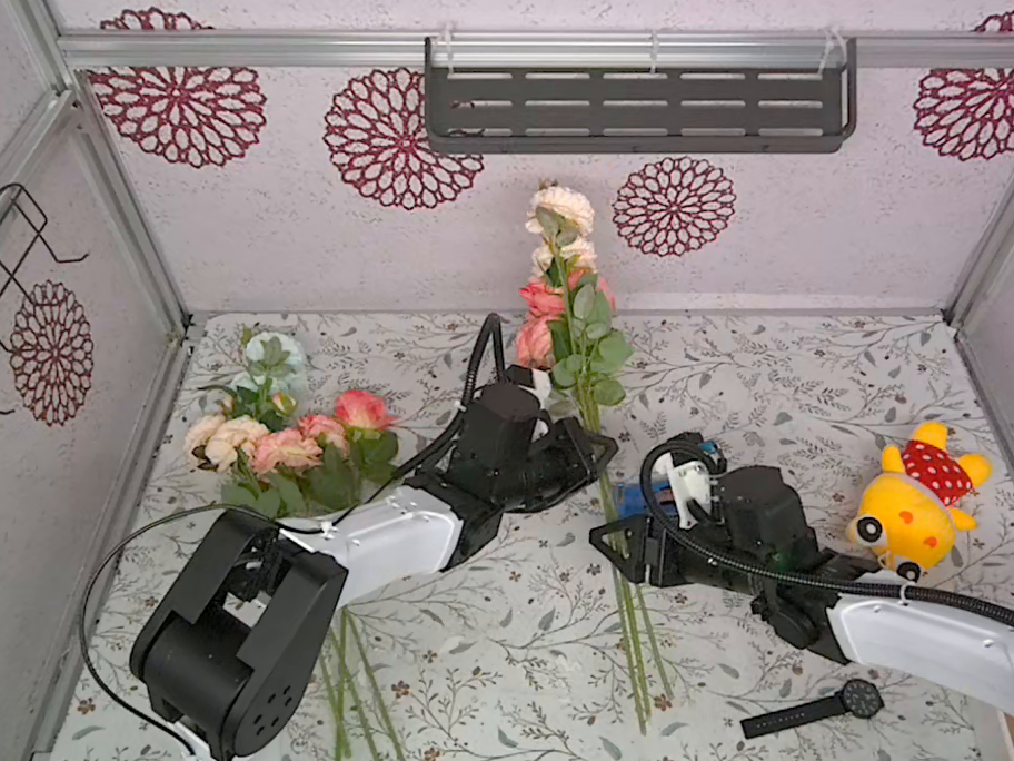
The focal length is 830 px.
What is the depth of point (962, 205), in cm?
114.3
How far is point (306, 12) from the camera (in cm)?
93.0
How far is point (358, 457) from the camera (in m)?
1.05
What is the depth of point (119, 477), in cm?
111.7
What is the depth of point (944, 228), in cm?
117.3
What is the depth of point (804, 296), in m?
1.28
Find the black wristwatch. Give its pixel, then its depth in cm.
(861, 698), 87.3 cm
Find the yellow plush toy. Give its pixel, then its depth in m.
(910, 515), 0.933 m
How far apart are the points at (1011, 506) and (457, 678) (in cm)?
70.9
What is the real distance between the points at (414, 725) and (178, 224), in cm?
74.8
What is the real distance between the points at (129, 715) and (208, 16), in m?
0.77
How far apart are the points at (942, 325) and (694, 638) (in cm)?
65.2
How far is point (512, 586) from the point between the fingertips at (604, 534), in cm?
15.7
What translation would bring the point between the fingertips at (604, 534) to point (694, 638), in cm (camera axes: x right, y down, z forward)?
10.5, 12.4, 5.2
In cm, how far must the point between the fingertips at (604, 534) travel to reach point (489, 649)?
18.9
